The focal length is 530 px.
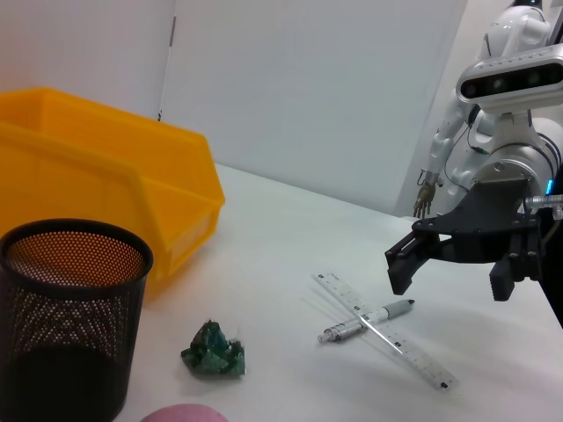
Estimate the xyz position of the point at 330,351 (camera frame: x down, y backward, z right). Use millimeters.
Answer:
(117, -453, 46)

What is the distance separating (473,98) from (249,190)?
401 millimetres

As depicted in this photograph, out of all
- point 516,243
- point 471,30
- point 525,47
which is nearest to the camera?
point 516,243

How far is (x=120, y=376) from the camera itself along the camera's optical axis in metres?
0.323

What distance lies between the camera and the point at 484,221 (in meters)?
0.371

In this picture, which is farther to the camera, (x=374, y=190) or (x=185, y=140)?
(x=374, y=190)

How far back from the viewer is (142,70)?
77.1 cm

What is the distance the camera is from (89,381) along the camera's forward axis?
0.996ft

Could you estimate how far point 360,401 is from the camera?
404 mm

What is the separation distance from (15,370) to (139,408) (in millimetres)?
85

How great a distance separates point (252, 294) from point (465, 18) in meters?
2.227

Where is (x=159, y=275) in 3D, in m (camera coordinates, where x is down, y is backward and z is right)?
(0.051, -0.441, -0.095)

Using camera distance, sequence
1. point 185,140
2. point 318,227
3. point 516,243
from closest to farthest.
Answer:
point 516,243
point 185,140
point 318,227

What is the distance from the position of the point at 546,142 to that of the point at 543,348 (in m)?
0.218

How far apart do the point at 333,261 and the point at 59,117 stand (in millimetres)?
335

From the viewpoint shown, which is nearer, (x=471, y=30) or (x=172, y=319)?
(x=172, y=319)

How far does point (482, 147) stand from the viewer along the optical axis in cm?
175.2

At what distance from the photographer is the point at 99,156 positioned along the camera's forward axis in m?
0.416

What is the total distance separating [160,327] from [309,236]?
11.08 inches

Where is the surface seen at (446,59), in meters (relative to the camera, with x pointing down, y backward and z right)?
(-0.216, -0.757, 0.240)

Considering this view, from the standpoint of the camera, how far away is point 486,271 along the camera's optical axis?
702 mm

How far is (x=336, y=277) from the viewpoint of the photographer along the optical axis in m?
0.541

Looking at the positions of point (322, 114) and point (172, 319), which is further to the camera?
point (322, 114)
